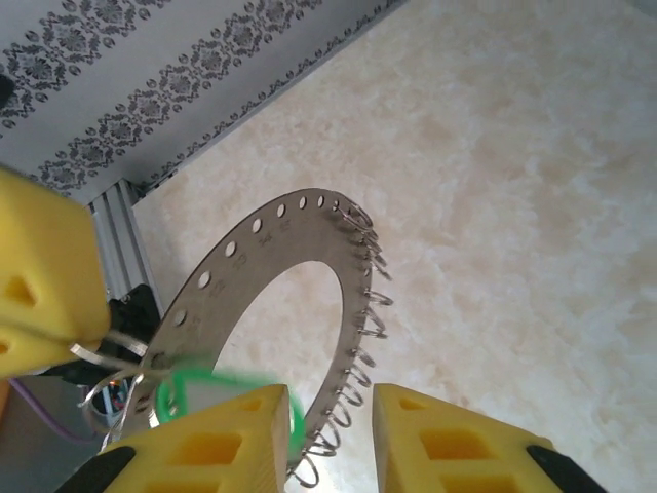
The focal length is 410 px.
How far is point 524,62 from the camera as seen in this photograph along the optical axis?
497 millimetres

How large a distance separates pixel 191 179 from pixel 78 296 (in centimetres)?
58.5

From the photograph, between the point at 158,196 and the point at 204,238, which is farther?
the point at 158,196

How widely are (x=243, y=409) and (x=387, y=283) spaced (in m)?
0.392

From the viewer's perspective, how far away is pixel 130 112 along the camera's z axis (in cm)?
60.7

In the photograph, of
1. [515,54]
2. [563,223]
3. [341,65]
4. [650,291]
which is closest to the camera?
[650,291]

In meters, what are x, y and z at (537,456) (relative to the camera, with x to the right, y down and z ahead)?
(0.032, 0.031, 0.061)

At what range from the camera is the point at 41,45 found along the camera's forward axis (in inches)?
19.28

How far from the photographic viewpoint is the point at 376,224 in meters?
0.493

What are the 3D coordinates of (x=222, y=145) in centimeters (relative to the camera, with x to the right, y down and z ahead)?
(-16.7, -16.6, 63.4)

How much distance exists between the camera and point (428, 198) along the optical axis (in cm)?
47.9

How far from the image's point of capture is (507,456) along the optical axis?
61mm

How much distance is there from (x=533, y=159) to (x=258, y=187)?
355 mm

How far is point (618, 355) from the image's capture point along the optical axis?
0.362 m

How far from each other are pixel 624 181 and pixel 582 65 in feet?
0.518

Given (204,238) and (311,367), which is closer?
(311,367)

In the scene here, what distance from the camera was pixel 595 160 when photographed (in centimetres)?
42.6
